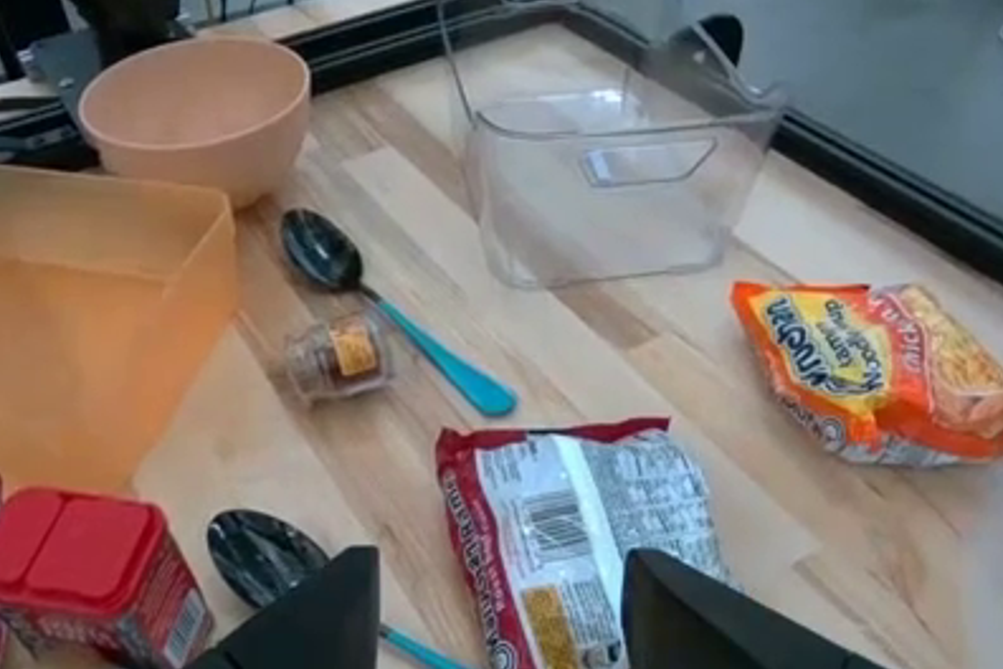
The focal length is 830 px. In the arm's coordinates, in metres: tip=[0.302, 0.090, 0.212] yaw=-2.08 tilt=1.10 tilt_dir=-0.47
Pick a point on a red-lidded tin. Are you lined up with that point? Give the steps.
Red-lidded tin: pixel (79, 571)
Going straight down, the gripper lands: below the picture
Error right in the picture ≈ -0.142 m
Error up in the picture ≈ 0.101 m
Picture right, in the arm's axes = (cos(yaw), sin(yaw)) = (cos(-2.08), sin(-2.08)) = (-0.487, -0.873)
Picture up, in the arm's axes = (-sin(yaw), cos(yaw)) = (0.873, -0.487)
Move = error right × picture right + error up × picture up = -0.142 × (-0.487, -0.873) + 0.101 × (0.873, -0.487) = (0.157, 0.075) m
Goal = tip + move = (0.302, 0.090) + (0.157, 0.075) = (0.459, 0.165) m
Length of the move = √(0.157² + 0.075²) = 0.174 m
Lined up (within 0.02 m)? 0.174 ≥ 0.02, so no
